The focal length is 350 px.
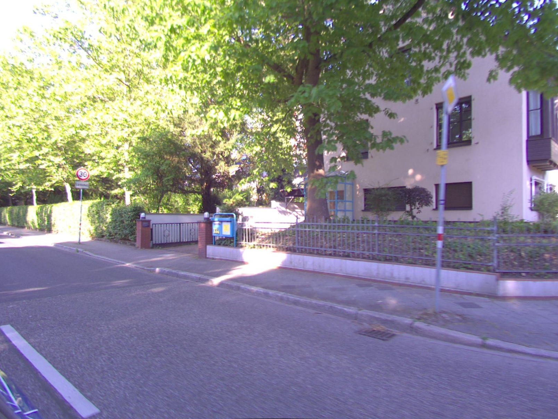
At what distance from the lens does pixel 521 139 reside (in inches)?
474

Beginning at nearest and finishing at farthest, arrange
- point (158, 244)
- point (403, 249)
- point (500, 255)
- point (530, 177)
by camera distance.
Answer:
point (500, 255), point (403, 249), point (530, 177), point (158, 244)

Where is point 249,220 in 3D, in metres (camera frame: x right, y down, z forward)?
(-0.88, 0.32, 10.09)

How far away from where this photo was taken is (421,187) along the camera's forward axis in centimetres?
1221

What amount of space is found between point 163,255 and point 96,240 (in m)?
7.76

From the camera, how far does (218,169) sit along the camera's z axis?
67.6 ft

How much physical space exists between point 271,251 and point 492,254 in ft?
16.4

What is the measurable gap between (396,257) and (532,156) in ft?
28.4

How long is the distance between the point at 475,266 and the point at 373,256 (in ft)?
6.61

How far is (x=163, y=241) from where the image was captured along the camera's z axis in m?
15.6

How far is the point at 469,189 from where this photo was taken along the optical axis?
13.4 meters

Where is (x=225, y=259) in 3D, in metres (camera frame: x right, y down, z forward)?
(-1.65, 1.48, 10.62)

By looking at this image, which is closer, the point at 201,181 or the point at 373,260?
the point at 373,260

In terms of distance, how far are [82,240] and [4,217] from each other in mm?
25905

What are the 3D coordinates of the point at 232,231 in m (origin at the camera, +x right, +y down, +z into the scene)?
(-1.42, 0.64, 10.51)

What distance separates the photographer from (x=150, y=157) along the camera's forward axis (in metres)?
17.5

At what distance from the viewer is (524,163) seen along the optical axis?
39.6 feet

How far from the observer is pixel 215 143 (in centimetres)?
1827

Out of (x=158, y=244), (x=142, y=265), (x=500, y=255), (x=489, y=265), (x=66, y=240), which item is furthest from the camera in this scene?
(x=66, y=240)

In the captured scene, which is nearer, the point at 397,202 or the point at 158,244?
the point at 397,202

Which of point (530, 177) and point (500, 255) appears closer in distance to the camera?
point (500, 255)

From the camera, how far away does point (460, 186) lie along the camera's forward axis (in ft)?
44.7

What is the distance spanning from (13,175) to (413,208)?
137 ft
